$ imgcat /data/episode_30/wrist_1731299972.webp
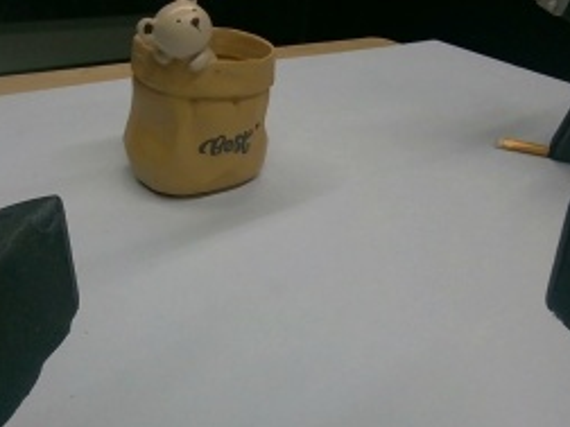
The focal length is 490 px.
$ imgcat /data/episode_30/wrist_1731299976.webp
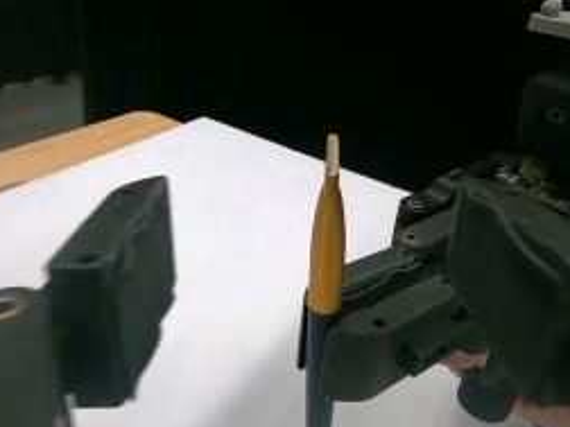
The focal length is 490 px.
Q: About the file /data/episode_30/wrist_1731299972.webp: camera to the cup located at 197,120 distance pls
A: 257mm
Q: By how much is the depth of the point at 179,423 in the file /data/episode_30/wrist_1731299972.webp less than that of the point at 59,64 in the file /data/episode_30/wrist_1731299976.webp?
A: 2274mm
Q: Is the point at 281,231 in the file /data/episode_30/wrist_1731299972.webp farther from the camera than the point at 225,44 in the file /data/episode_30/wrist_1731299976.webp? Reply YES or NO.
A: NO
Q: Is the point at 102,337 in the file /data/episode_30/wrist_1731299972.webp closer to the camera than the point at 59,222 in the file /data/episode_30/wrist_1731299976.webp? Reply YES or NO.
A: YES
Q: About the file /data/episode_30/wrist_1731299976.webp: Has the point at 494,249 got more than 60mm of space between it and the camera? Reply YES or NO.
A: YES
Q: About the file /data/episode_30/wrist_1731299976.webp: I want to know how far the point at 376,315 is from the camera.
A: 117mm
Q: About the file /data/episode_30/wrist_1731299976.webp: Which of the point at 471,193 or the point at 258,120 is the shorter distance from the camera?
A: The point at 471,193
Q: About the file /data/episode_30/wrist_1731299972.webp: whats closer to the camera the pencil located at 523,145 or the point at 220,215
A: The point at 220,215
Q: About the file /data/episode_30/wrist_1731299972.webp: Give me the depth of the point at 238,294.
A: 222mm
